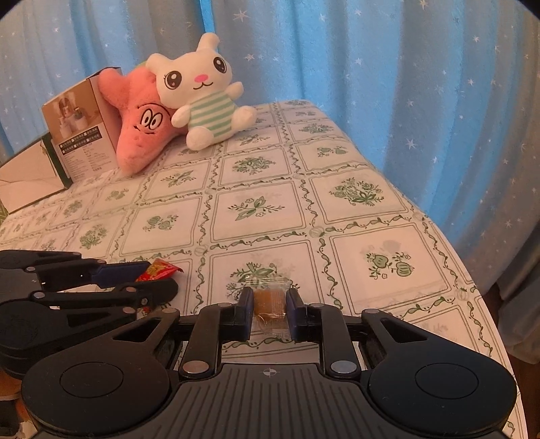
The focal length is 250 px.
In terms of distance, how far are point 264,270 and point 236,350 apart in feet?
0.21

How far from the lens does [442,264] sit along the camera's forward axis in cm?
16.8

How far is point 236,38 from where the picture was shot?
407 millimetres

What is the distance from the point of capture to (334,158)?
0.29 metres

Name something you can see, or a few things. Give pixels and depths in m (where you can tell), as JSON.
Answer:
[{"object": "pink star plush", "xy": [138, 125], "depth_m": 0.338}, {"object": "cardboard box", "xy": [76, 125], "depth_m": 0.318}, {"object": "floral tablecloth", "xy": [256, 206], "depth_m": 0.244}, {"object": "white bunny plush", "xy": [199, 91], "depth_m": 0.308}, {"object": "clear-wrapped brown candy", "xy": [269, 300]}, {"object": "red packet", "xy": [158, 270], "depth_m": 0.187}]

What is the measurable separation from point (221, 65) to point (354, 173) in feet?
0.82

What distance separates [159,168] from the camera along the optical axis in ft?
1.12

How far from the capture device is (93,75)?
0.928ft

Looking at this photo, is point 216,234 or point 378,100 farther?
point 378,100

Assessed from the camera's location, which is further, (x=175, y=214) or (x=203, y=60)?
(x=203, y=60)

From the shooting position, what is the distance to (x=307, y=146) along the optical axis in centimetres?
32.1

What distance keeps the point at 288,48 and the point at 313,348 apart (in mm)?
541

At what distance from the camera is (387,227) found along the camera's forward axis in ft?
0.67

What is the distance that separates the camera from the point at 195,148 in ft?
1.10

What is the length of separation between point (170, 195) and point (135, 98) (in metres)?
0.21

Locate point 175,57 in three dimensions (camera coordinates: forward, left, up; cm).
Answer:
(42.5, 20.5, 38.4)

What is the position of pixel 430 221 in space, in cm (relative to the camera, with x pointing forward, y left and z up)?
(20.3, -15.2, 1.1)

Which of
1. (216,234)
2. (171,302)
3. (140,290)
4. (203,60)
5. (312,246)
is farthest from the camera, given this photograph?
(203,60)
